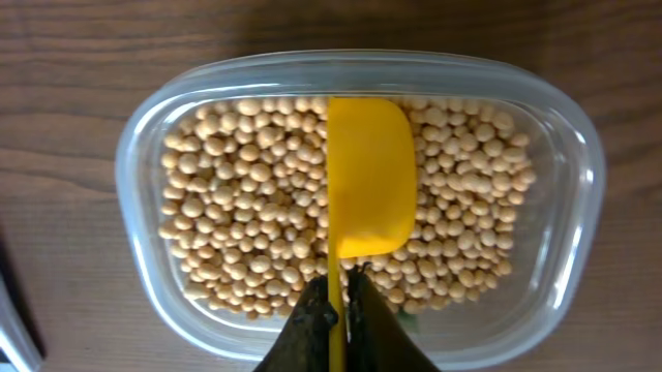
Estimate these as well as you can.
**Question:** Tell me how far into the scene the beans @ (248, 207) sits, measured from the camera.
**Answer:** 129 mm

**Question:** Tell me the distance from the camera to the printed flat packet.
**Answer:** not in frame

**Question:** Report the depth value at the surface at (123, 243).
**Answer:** 213 mm

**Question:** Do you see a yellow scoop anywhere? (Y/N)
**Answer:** Y

